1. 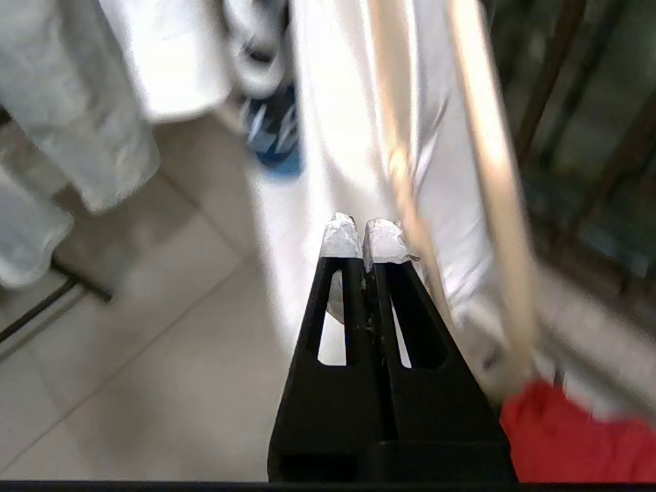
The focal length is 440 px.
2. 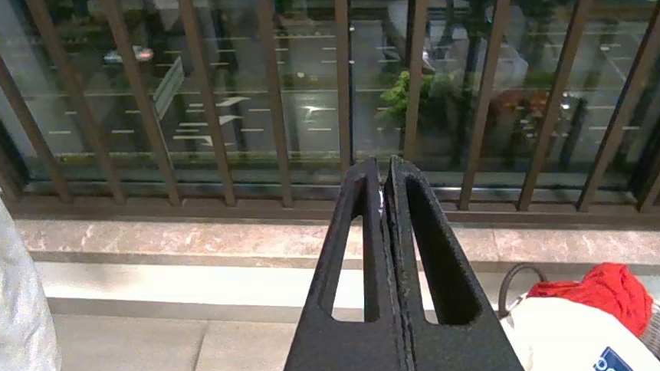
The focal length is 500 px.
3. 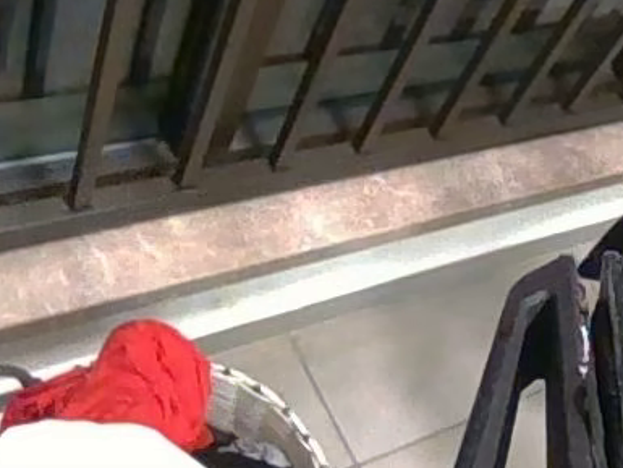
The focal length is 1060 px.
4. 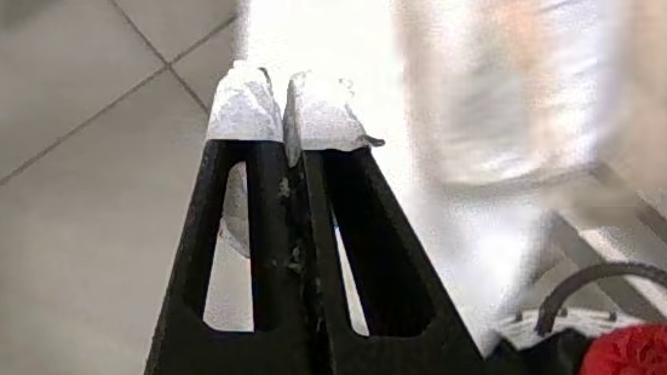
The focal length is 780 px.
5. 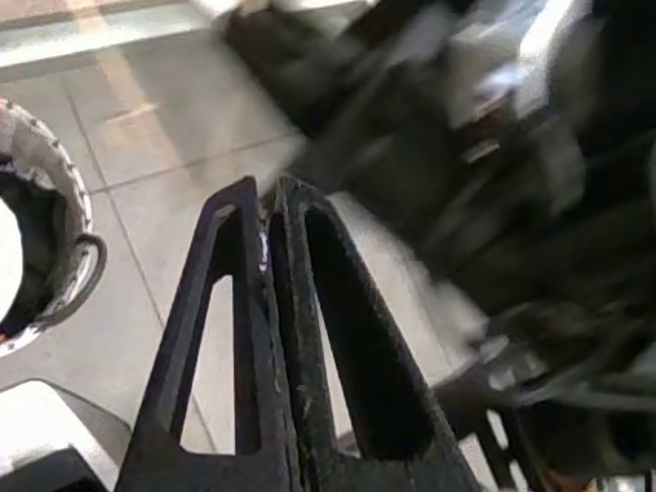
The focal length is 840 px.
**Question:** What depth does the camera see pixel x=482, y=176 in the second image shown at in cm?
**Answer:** 109.6 centimeters

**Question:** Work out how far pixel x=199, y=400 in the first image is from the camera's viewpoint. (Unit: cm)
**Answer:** 109.4 centimeters

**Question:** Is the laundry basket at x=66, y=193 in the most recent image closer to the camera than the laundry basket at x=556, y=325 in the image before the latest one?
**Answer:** No

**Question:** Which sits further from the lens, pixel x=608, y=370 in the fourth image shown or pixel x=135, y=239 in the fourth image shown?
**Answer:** Pixel x=135, y=239 in the fourth image shown

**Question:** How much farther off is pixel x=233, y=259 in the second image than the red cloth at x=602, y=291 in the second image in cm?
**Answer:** 26.0 centimeters

